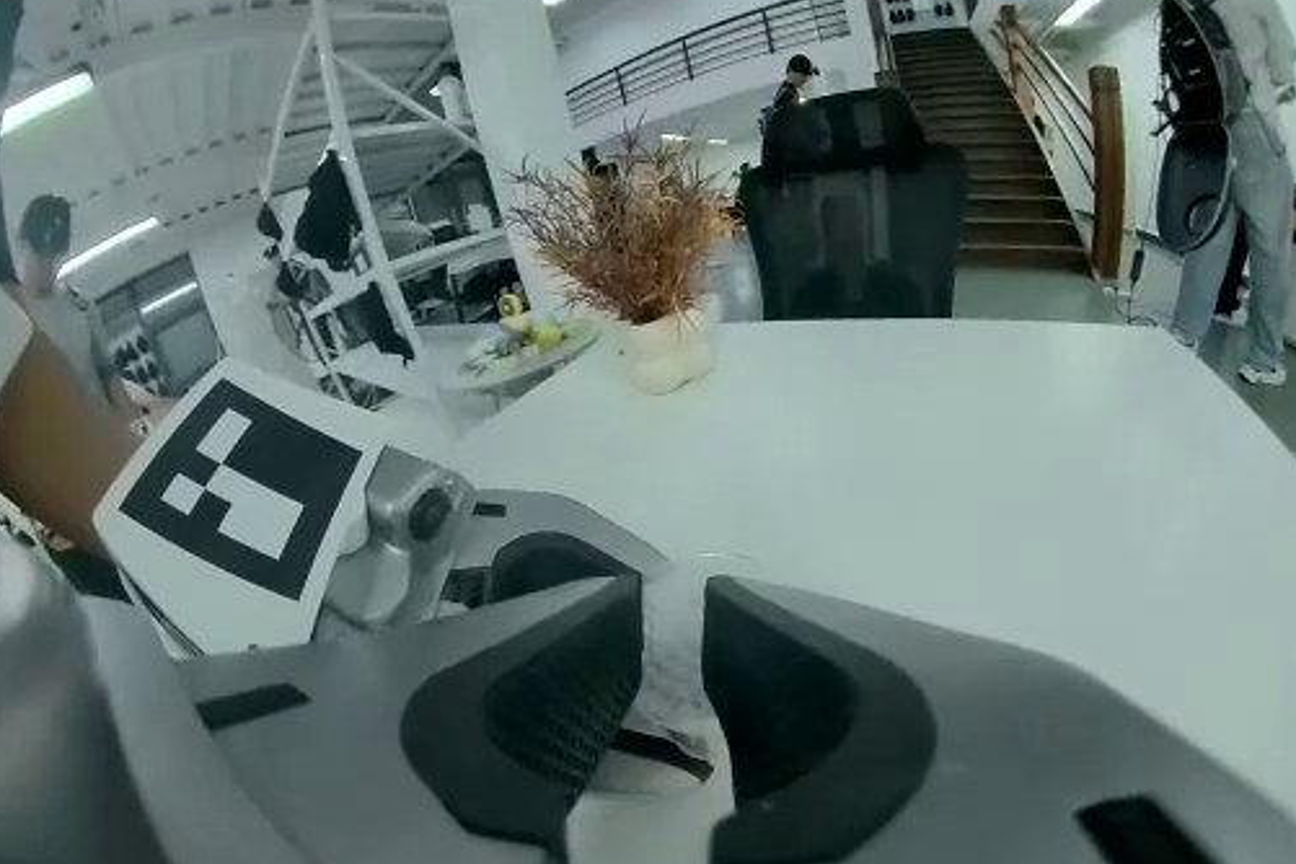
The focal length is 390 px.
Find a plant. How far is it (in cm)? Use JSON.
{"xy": [627, 231], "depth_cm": 31.1}
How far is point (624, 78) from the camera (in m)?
5.523
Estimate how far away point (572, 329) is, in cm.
111.8
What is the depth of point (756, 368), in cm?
42.5
